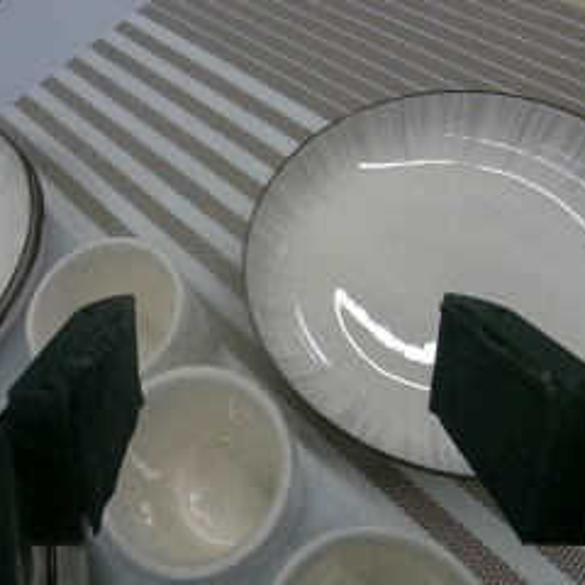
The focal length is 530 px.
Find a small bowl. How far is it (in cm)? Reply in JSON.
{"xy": [354, 554], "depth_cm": 15.5}
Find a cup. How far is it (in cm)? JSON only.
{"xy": [118, 266], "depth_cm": 21.1}
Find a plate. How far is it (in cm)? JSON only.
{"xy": [469, 193], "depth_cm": 25.8}
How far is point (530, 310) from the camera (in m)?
0.232
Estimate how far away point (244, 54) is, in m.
0.342
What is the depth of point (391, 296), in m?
0.246
